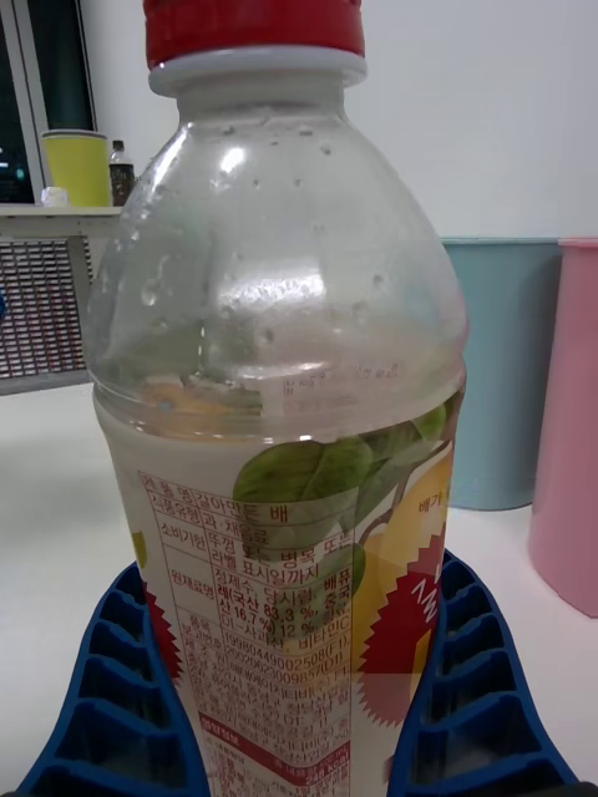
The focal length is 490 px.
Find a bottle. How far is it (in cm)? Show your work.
Position in the image: (121, 169)
Endpoints: (110, 173), (133, 171)
Apparent size = √((133 - 110)² + (173 - 171)²) = 23 px
Physical size ≈ 6.6 cm
Depth = focal length × physical size / apparent size = 490 × 6.6 / 23 = 140.6 cm
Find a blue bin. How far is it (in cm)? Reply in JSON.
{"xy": [511, 300], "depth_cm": 35.2}
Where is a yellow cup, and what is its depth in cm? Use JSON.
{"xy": [81, 165], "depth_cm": 145.6}
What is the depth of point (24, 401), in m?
0.722
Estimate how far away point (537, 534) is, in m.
0.338
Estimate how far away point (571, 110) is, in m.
0.471
